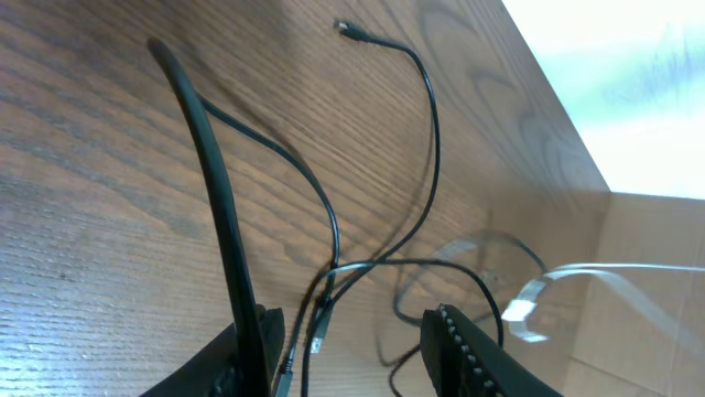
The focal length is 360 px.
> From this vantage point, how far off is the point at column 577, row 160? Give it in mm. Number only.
676
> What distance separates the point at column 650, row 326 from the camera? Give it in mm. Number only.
744
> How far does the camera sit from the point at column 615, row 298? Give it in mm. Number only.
798
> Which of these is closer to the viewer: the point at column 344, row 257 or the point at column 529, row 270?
point at column 344, row 257
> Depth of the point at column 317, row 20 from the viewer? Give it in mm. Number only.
252
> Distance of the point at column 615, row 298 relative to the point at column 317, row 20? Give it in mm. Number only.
892
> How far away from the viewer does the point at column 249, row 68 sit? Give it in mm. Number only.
223
